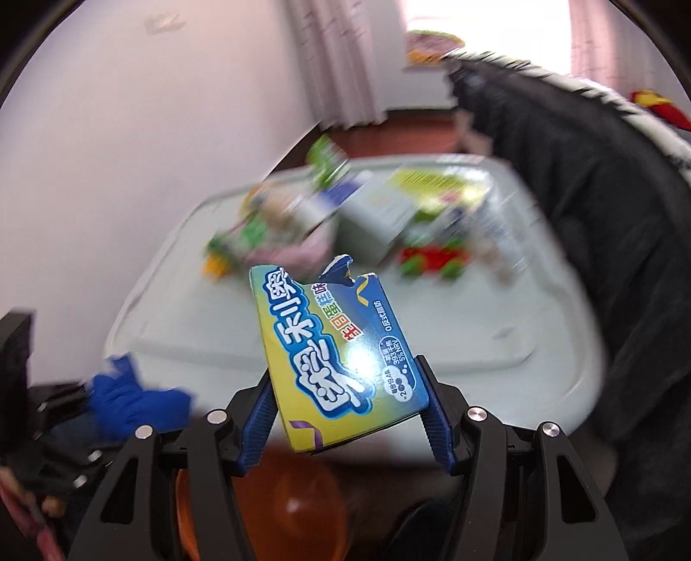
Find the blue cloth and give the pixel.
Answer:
(134, 397)

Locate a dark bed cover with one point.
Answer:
[604, 207]

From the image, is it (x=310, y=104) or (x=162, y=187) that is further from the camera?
(x=310, y=104)

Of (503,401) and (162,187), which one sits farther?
(162,187)

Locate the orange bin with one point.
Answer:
[267, 509]

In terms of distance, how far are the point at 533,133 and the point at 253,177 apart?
106.1 cm

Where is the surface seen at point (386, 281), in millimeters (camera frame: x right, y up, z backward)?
(34, 16, -243)

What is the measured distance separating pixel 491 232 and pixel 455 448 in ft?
0.642

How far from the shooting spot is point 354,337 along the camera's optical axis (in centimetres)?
10.0

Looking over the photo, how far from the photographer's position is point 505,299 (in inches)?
8.00

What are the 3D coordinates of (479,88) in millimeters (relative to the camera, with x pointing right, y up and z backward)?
(330, 534, -452)

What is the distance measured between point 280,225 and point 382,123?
68.11 inches

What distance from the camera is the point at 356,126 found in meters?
1.605

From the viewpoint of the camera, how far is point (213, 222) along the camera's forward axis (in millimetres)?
397

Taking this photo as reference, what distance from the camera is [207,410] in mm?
191

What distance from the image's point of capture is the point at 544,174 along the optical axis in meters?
0.253

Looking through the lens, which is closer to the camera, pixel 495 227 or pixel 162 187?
pixel 495 227

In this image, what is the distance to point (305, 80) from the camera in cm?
129.1

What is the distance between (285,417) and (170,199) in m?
0.828

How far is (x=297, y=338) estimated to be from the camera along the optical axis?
98 mm
